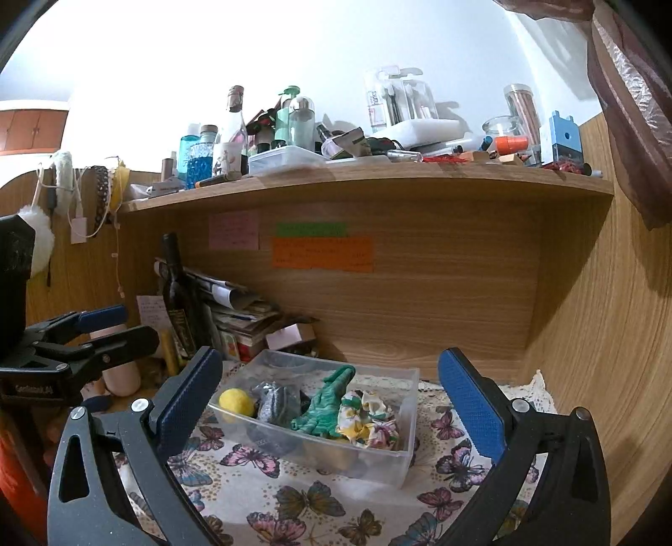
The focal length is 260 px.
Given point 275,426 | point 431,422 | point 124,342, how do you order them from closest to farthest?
point 124,342 → point 275,426 → point 431,422

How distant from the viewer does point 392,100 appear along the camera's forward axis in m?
0.350

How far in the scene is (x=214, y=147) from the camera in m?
0.311

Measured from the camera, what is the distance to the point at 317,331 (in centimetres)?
52.7

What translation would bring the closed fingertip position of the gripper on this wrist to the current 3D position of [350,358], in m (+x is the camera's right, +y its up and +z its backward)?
(0.040, -0.129, -0.387)

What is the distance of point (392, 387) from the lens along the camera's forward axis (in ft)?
1.250

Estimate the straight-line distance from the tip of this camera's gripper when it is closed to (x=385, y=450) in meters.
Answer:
0.172

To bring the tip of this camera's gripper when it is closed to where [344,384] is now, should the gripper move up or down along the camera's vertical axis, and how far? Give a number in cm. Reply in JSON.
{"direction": "down", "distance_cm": 10.3}

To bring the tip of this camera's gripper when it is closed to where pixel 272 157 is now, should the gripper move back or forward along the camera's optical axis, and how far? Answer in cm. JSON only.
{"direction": "forward", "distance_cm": 10.1}

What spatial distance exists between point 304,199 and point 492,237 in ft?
1.086

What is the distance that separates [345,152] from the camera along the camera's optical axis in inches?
9.74

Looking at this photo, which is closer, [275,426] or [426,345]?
[275,426]

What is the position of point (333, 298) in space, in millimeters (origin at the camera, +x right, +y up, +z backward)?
(7, -40, -502)

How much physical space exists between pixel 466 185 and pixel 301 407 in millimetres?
362

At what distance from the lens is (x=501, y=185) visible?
0.687 feet

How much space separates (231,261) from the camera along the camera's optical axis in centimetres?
56.4

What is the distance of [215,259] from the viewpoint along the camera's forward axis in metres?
0.579

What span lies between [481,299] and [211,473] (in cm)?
50.2

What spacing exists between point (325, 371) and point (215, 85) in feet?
2.440

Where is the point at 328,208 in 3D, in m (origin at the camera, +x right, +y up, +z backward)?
(-0.004, 0.129, -0.468)

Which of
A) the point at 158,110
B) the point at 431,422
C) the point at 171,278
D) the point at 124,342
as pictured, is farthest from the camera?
the point at 158,110

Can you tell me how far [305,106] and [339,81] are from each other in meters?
0.165

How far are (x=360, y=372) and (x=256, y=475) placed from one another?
21.6cm

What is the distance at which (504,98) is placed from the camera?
12.62 inches

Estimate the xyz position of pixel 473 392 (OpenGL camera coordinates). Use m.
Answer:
(0.051, -0.041, -0.076)

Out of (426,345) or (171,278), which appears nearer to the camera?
(171,278)

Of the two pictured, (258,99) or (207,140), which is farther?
(258,99)
